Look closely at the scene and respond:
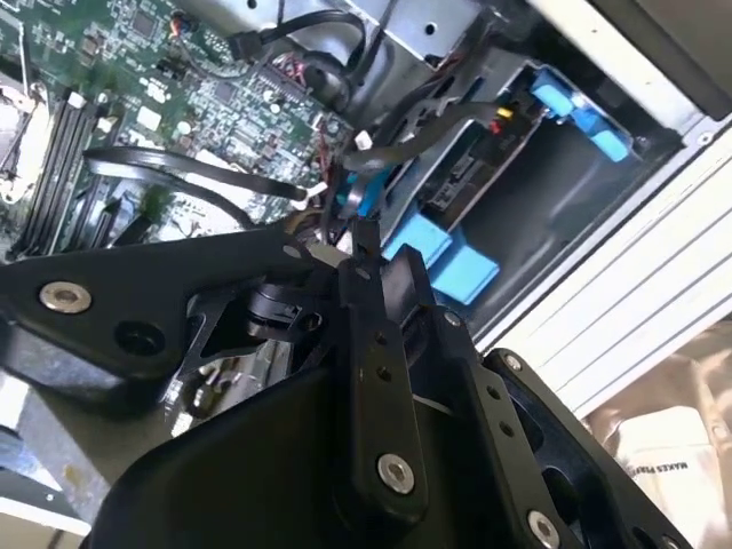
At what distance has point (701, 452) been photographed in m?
0.544

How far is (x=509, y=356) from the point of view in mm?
116

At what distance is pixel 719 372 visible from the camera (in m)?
0.639

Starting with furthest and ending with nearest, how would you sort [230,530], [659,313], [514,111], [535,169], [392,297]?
1. [659,313]
2. [535,169]
3. [514,111]
4. [392,297]
5. [230,530]

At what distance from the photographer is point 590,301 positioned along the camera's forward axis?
1.360ft

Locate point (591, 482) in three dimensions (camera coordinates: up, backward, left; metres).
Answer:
(-0.040, -0.086, -0.044)

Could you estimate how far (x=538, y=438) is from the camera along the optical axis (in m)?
0.101

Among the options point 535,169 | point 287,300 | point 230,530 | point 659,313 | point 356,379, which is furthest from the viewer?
point 659,313

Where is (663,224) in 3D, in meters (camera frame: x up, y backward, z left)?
(0.040, -0.372, -0.248)

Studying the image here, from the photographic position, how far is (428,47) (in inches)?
8.42

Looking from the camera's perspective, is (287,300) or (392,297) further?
(392,297)

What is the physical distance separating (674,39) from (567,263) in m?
0.089

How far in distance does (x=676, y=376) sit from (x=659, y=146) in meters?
0.580

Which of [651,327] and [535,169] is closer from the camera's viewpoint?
[535,169]

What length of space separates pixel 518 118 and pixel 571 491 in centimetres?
13.3

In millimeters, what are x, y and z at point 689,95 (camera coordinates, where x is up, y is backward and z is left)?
(63, -158, -115)

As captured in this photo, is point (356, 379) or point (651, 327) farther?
point (651, 327)

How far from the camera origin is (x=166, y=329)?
0.232 ft

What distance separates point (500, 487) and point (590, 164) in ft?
0.649

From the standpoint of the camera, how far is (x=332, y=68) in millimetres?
284

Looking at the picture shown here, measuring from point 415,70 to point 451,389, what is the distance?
26.3 cm

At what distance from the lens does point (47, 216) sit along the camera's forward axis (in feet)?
1.108

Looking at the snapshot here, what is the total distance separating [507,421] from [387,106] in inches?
10.81
